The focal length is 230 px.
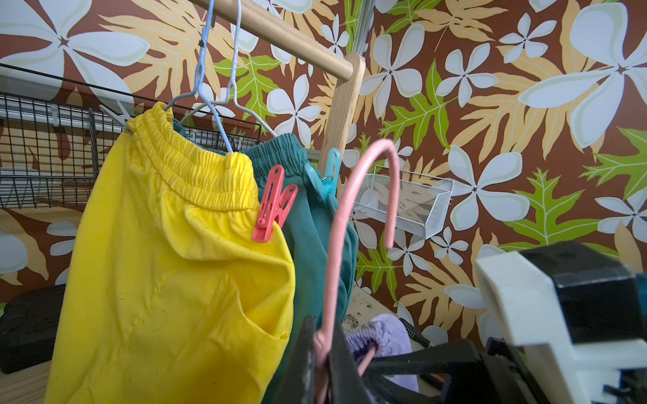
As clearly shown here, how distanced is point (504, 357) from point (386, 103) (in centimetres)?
75.3

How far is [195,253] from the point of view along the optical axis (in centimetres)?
18.6

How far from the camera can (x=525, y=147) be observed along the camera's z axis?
1.751 ft

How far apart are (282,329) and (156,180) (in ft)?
0.69

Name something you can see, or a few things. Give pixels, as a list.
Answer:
- hanger (332, 251)

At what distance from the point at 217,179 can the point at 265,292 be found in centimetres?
10.2

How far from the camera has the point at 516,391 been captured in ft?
0.41

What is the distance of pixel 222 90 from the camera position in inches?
22.00

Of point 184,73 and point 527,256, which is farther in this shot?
point 184,73

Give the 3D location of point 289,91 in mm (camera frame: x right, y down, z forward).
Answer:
(-99, -313, 696)

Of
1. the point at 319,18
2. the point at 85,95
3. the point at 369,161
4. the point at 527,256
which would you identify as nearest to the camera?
the point at 369,161

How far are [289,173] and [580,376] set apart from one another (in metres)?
0.20

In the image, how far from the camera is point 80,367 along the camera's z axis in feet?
0.83

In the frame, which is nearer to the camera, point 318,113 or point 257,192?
point 257,192

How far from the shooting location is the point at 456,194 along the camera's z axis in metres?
0.64

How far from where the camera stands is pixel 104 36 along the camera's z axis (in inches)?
15.59

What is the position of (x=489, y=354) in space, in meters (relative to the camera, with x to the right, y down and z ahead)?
(0.113, 0.098, 0.154)

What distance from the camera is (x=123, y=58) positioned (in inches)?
16.58
